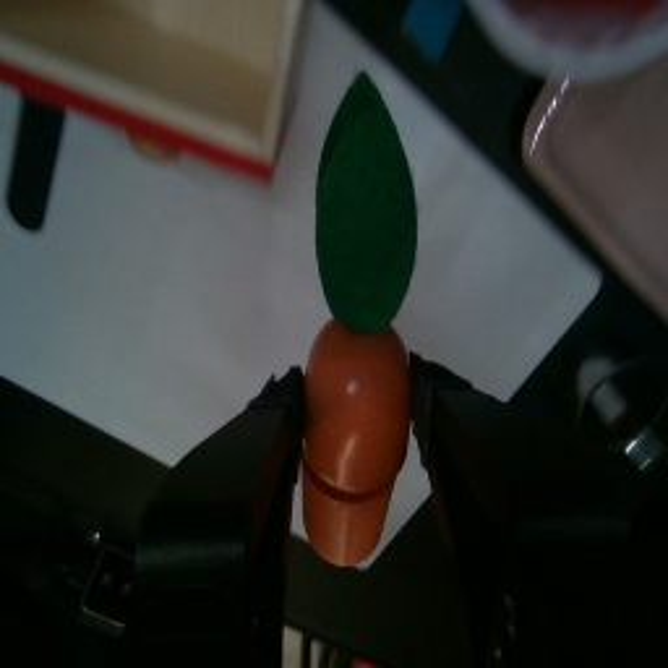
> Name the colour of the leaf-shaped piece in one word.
Green
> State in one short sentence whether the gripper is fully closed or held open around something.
The gripper is held partly open around a toy carrot.
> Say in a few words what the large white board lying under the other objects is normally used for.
Cutting food on
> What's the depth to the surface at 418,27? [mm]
204 millimeters
